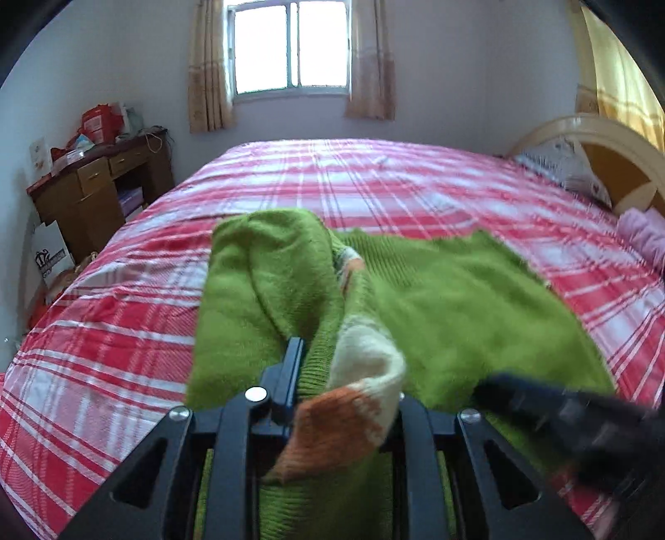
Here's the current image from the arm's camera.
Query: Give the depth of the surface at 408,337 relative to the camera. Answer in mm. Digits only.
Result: 158
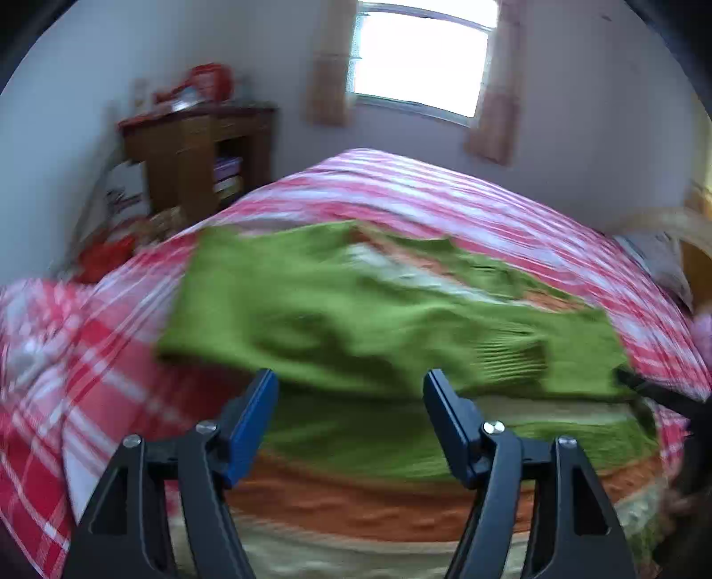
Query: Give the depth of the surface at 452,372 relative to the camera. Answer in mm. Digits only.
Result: 165
